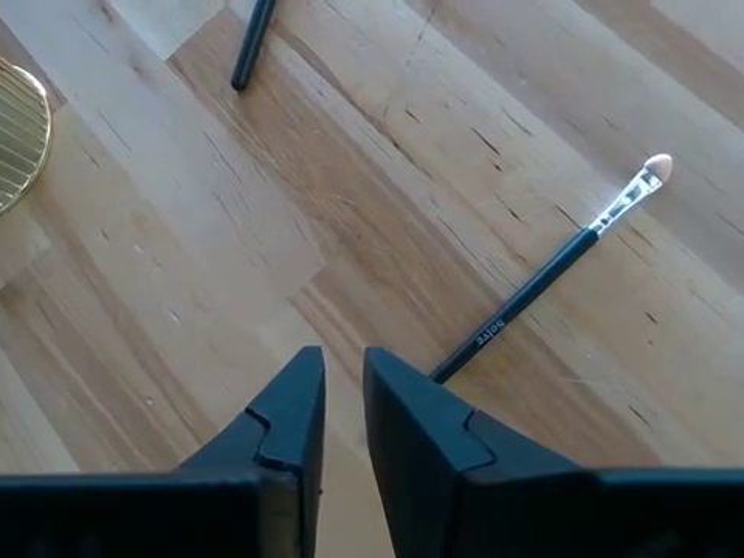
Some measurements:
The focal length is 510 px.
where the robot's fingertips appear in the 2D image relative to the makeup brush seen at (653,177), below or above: below
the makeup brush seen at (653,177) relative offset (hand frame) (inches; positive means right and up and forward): (+4.5, +1.1, +3.4)
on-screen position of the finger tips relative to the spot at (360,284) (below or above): below
